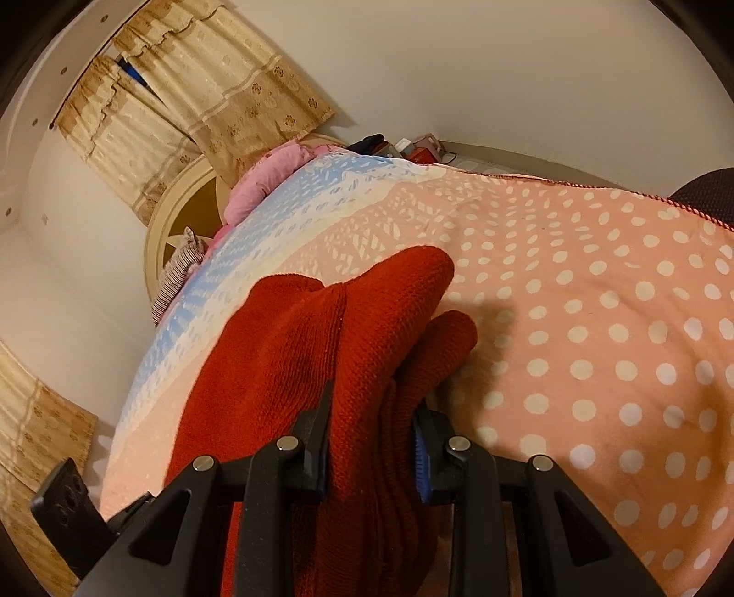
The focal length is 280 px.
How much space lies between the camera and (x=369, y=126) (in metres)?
1.629

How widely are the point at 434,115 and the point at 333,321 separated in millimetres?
1972

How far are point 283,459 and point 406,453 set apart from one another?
1.73 inches

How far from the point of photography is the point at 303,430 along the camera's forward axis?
0.087 meters

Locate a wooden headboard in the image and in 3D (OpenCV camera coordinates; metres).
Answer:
(183, 215), at (-1.301, -0.704, 1.570)

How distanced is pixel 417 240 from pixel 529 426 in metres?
0.218

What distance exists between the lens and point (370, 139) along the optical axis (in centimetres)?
143.6

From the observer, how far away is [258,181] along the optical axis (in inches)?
47.79

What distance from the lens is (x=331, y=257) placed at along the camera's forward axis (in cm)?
36.1

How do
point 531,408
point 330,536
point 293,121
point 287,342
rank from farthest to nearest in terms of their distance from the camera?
1. point 293,121
2. point 287,342
3. point 531,408
4. point 330,536

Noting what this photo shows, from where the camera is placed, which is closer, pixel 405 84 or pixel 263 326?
pixel 263 326

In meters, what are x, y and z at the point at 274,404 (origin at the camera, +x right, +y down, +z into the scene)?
(-0.046, 0.042, 0.124)

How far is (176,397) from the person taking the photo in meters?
0.425

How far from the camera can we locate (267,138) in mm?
1443

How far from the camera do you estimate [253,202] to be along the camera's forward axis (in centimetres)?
124.2

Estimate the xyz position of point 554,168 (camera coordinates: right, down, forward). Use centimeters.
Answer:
(84.8, -68.2, 96.4)

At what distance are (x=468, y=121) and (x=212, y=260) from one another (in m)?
1.557
